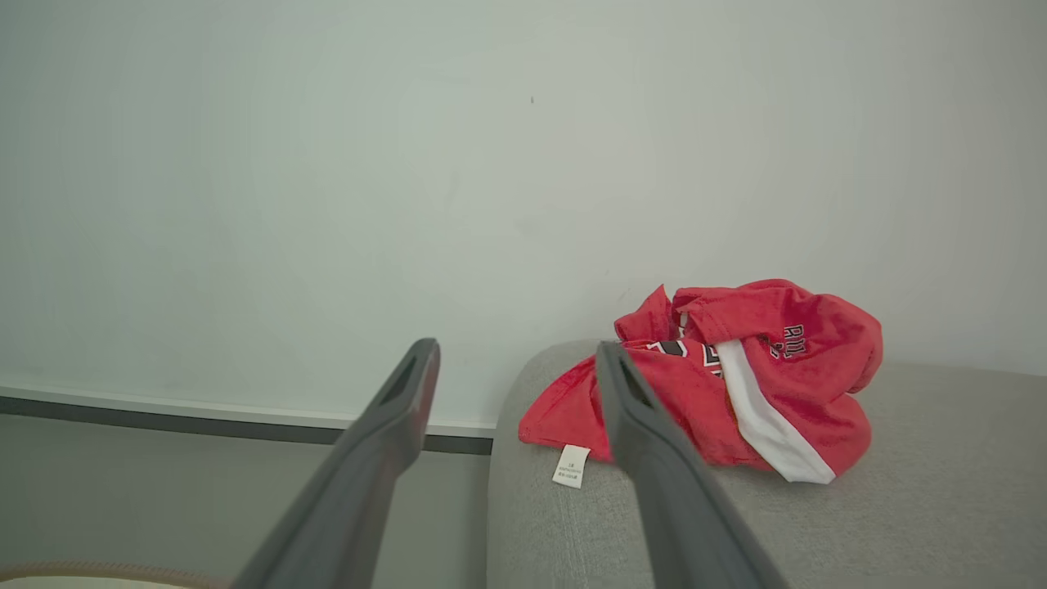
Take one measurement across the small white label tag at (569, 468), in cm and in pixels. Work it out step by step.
True size ≈ 3.0 cm
Endpoints: (565, 484), (576, 446)
Apparent size = √((576 - 565)² + (484 - 446)²) = 40 px
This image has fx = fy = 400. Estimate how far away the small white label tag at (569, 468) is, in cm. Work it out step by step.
Distance from the camera = focal length × true size / apparent size = 400 × 3.0 / 40 = 30.0 cm
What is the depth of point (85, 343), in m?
0.612
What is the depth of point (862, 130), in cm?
51.9
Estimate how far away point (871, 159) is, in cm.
53.6
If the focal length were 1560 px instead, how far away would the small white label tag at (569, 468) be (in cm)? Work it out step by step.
Distance from the camera = focal length × true size / apparent size = 1560 × 3.0 / 40 = 117.0 cm
